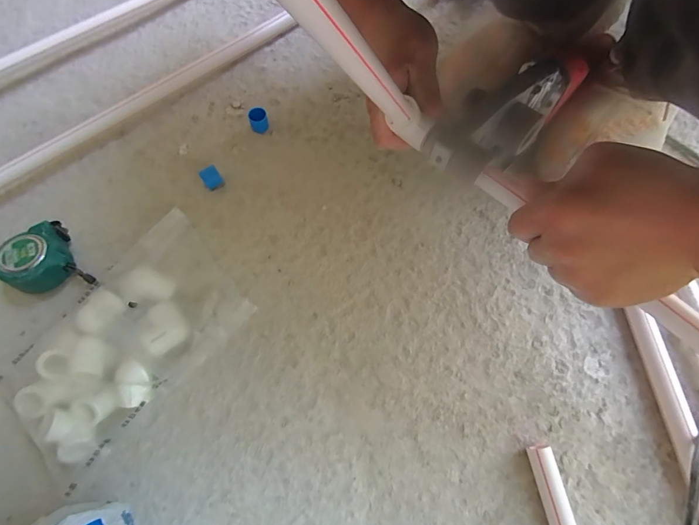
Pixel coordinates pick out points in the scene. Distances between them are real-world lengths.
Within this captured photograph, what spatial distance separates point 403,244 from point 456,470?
0.228 meters

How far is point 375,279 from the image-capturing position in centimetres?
39.5

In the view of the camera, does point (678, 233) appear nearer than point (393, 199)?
Yes

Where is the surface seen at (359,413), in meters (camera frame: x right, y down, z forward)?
(0.009, 0.144, 0.347)

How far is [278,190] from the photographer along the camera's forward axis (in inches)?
17.33

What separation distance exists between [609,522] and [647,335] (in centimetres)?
17.4

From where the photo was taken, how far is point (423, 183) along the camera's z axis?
0.442m

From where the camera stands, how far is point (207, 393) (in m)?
0.355

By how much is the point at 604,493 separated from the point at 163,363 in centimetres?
41.7

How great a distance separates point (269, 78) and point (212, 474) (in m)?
0.480

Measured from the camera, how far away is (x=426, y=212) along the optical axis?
16.83 inches

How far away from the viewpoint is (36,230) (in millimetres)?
378

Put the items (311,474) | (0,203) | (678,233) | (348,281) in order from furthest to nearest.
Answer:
(0,203) > (348,281) > (311,474) > (678,233)

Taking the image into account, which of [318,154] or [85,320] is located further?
[318,154]

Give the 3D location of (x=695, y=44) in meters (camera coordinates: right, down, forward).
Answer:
(0.134, -0.084, 0.144)

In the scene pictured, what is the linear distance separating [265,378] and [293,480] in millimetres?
94

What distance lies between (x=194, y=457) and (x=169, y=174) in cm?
31.9

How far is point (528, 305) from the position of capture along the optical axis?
0.382 m

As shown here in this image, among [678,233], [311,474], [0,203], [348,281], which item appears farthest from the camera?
[0,203]

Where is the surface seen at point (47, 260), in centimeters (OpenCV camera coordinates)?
(-30.4, -0.2, 36.5)

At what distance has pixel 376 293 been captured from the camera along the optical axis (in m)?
0.390

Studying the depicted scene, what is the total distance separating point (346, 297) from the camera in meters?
0.389

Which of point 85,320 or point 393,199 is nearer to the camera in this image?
point 85,320
